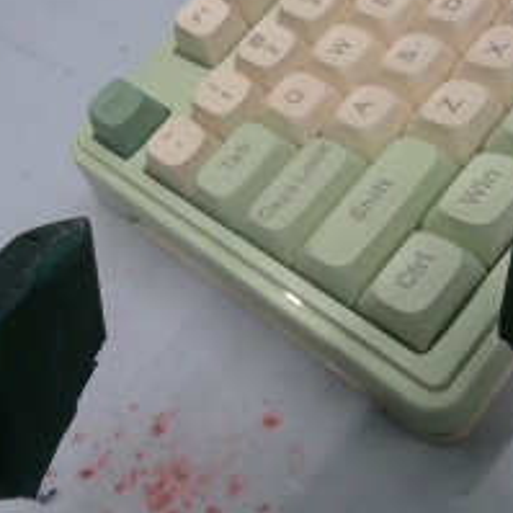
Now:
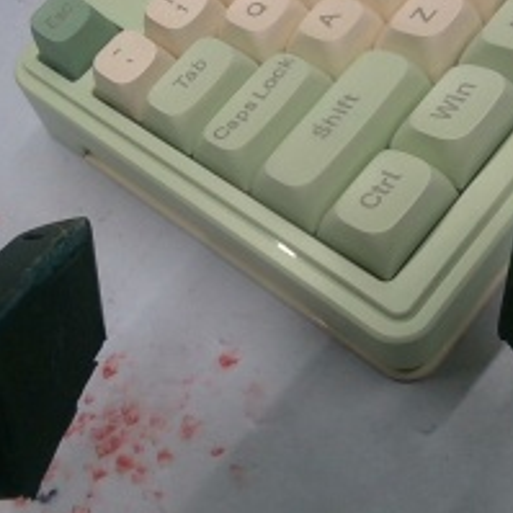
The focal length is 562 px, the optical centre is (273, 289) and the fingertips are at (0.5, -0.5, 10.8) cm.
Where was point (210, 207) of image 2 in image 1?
[252, 278]
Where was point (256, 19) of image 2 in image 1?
[295, 105]
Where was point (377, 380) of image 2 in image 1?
[415, 443]
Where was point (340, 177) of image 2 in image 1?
[377, 257]
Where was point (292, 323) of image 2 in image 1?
[332, 387]
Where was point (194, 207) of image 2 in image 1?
[240, 279]
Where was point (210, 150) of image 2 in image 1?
[254, 228]
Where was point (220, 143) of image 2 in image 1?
[264, 222]
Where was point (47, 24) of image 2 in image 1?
[103, 109]
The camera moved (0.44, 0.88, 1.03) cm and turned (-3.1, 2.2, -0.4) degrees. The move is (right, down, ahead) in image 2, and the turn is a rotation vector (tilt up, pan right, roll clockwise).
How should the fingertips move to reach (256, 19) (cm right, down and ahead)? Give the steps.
In image 1: (295, 105)
Lens distortion: small
Without the rotation = (295, 105) rotated by (3.1, -2.2, 0.4) degrees = (275, 71)
Disparity in y = 71 - 19 = 52 px
Pixels from centre = 71 - 289 = -218 px
Depth = (focal length × move down - pixels from centre × move ahead) / disparity = (562 × 0.88 - (-218) × 1.03) / 52 = (494.56 - (-224.54)) / 52 = 719.1 / 52 = 13.8 cm
Right of the camera = (x - centre x) × depth / focal length = (256 - 273) × 13.8 / 562 = -0.4 cm
Down from the camera = (y - centre y) × depth / focal length = (19 - 289) × 13.8 / 562 = -6.6 cm
Offset = (right, down, depth) - fingertips = (-0.4, -6.6, 13.8) - (0.5, -0.5, 10.8) = (-0.9, -6.1, 3.0) cm
Would closing now pinch that exact spot? no
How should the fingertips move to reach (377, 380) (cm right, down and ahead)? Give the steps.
In image 1: (415, 443)
Lens distortion: small
Without the rotation = (415, 443) rotated by (3.1, -2.2, 0.4) degrees = (390, 410)
Disparity in y = 410 - 380 = 30 px
Pixels from centre = 410 - 289 = 121 px
Depth = (focal length × move down - pixels from centre × move ahead) / disparity = (562 × 0.88 - 121 × 1.03) / 30 = (494.56 - 124.63) / 30 = 369.93 / 30 = 12.3 cm
Right of the camera = (x - centre x) × depth / focal length = (377 - 273) × 12.3 / 562 = 2.3 cm
Down from the camera = (y - centre y) × depth / focal length = (380 - 289) × 12.3 / 562 = 2.0 cm
Offset = (right, down, depth) - fingertips = (2.3, 2.0, 12.3) - (0.5, -0.5, 10.8) = (1.8, 2.5, 1.5) cm
Would closing now pinch that exact spot? no
